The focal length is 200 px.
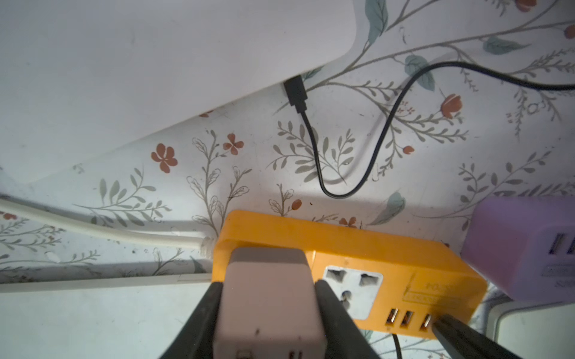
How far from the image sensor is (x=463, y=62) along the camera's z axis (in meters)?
0.10

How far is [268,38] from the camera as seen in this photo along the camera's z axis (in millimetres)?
94

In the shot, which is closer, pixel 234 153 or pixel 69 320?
pixel 234 153

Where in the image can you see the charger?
[267, 298]

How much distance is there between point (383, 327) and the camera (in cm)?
12.1

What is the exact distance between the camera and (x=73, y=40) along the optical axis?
0.10 m

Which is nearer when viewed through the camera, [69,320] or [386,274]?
[386,274]

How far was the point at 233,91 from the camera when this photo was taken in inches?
3.98

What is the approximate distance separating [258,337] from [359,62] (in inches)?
4.97

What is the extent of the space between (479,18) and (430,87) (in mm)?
33

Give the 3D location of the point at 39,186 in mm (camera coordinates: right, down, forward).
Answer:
(-156, 6, 133)

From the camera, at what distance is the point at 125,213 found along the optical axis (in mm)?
137

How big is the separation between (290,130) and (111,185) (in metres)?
0.12

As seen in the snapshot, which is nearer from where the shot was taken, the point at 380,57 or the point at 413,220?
the point at 380,57

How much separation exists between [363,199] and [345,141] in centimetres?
3.7

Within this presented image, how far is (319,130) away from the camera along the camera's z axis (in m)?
0.12

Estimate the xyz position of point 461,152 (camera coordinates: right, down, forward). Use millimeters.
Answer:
(109, -14, 117)

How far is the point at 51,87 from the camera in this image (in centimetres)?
10.3
